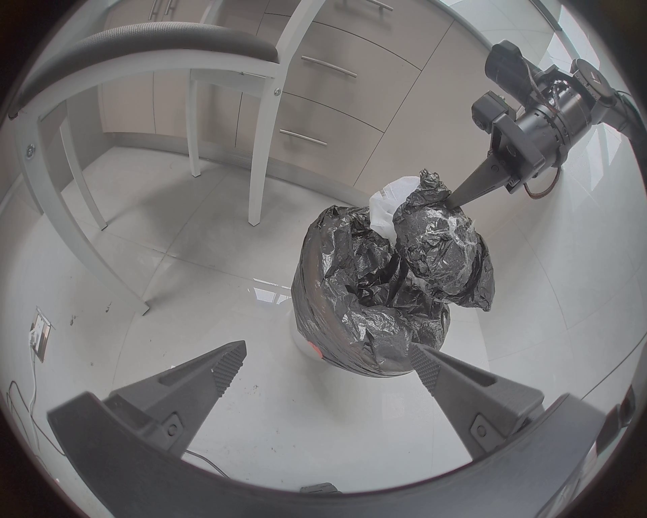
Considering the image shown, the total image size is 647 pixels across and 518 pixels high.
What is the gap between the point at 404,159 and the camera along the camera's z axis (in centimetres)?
51.1

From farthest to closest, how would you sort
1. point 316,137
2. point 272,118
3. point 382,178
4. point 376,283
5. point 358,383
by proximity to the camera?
point 382,178 > point 316,137 > point 358,383 > point 272,118 > point 376,283

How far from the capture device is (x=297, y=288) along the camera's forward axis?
0.212m

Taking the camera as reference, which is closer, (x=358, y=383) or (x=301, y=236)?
(x=358, y=383)

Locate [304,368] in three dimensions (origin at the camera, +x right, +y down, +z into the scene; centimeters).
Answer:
(-4.3, 23.8, 33.7)

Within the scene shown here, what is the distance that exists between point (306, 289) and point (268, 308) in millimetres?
240

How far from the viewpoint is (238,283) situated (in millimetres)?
387

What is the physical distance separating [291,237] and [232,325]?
301 millimetres

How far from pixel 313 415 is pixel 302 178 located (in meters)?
0.757

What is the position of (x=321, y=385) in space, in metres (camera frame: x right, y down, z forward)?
(-0.007, 0.277, 0.326)

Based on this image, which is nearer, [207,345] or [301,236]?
[207,345]

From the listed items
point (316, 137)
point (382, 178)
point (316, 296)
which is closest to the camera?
point (316, 296)

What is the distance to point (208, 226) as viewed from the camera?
0.434m

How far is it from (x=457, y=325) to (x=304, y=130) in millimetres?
937

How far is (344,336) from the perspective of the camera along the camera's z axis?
6.05 inches

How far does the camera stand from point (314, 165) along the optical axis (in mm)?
562

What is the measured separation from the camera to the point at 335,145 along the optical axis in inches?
19.74

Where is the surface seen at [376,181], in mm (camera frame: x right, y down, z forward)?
(190, -284, 593)

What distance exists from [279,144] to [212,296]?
19.60 inches

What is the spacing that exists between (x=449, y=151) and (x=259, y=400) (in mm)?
867

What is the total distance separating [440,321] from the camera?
20.6cm

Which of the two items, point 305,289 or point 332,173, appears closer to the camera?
point 305,289

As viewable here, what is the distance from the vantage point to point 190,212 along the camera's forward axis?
1.423 ft
